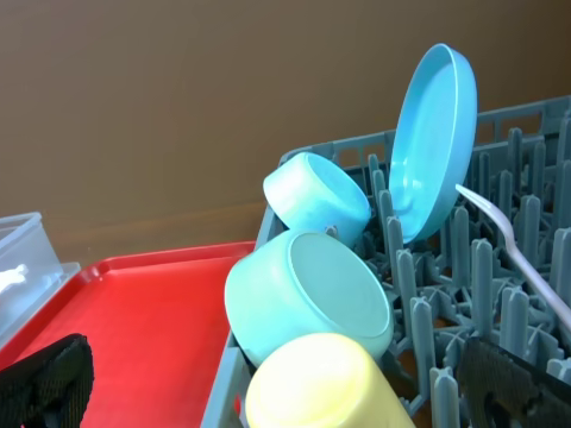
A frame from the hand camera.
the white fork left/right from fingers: Right 8 inches
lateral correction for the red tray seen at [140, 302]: Left
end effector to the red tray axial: 12 inches
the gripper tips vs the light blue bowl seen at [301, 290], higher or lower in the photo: Lower
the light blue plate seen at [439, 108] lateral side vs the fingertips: Right
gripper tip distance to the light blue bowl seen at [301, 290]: 5 inches
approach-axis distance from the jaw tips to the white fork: 5 inches
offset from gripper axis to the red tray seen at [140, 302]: Left 6 inches, down 9 inches
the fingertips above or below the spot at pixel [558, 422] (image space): Above
